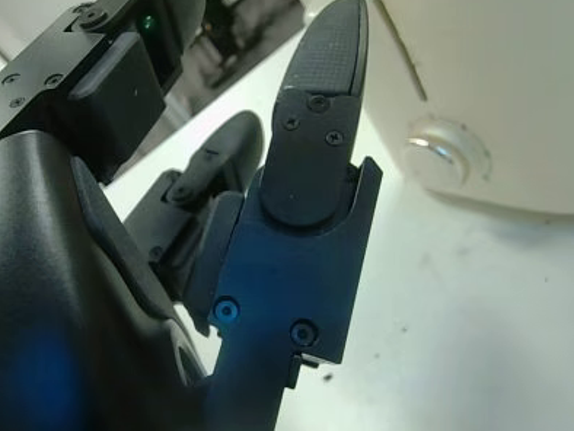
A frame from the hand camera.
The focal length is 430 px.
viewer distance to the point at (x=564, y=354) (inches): 6.0
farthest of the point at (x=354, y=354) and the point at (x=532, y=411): point at (x=354, y=354)
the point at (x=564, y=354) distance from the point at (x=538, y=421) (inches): 1.0
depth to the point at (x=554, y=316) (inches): 6.5
